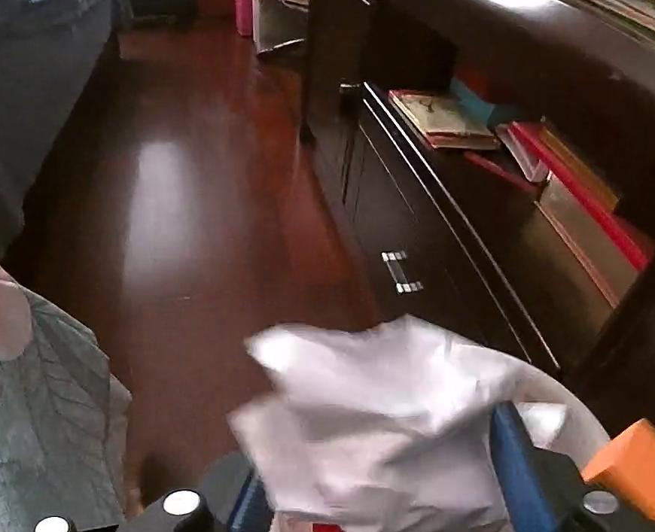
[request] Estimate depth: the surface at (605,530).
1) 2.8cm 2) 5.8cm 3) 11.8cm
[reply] 2)
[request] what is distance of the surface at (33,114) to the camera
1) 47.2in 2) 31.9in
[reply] 2)
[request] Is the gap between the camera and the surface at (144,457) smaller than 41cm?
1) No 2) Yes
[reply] 1)
